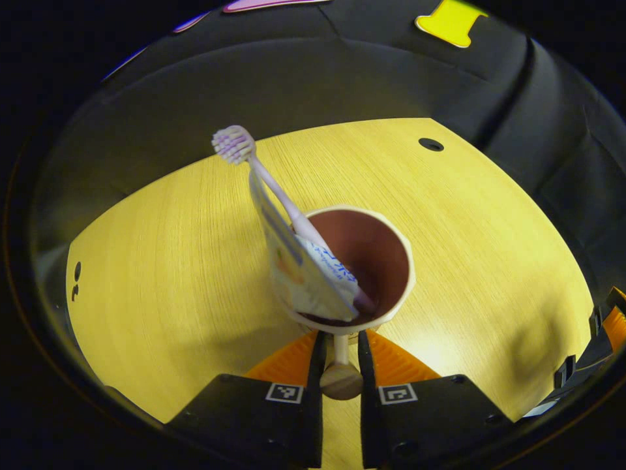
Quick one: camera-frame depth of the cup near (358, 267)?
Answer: 7 inches
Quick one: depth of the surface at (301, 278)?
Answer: 4 inches
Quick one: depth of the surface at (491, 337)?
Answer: 6 inches
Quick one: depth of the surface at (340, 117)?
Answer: 14 inches
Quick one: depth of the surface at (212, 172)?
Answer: 12 inches
